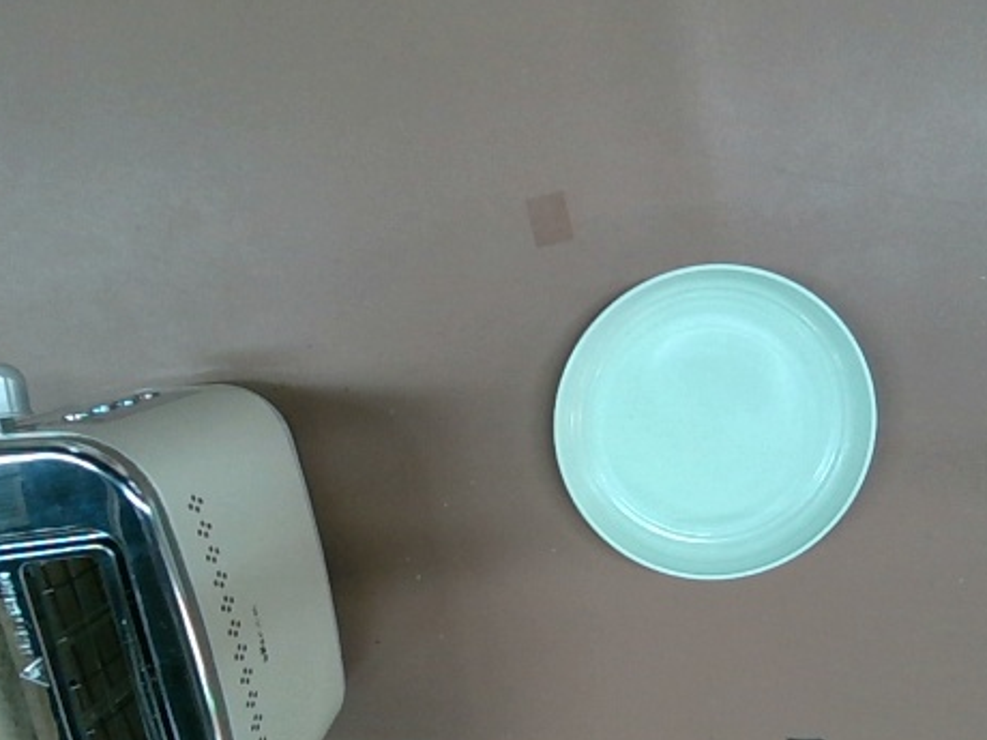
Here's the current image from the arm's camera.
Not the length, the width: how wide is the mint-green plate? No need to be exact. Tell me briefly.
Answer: Just about 20 cm.
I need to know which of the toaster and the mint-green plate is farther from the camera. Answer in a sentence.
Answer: It's the mint-green plate.
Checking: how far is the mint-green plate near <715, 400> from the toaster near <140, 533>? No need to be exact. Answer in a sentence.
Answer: That's roughly 33 cm.
